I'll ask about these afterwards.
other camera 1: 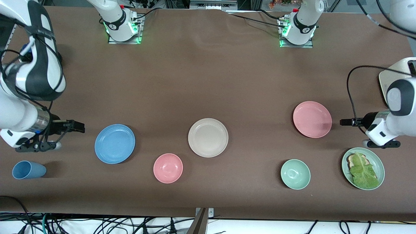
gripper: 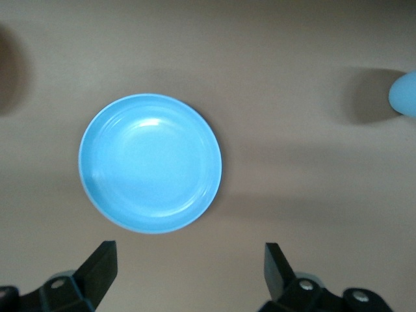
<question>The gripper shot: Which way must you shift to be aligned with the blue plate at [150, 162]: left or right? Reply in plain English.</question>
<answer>Left.</answer>
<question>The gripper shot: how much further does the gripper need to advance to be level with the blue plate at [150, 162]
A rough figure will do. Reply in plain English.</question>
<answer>Close to 0.21 metres.</answer>
